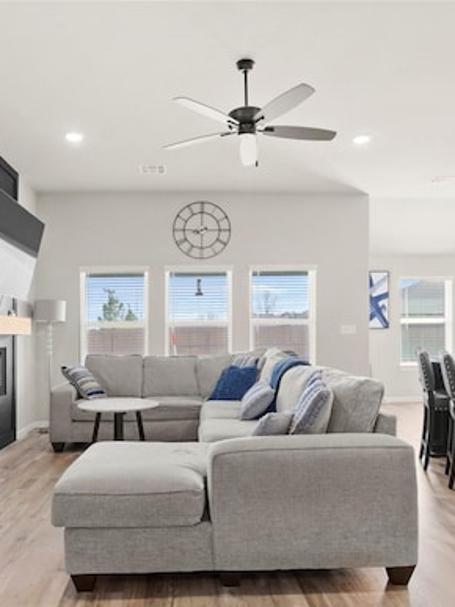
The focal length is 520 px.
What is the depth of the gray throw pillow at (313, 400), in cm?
248.8
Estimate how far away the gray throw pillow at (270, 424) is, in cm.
256.4
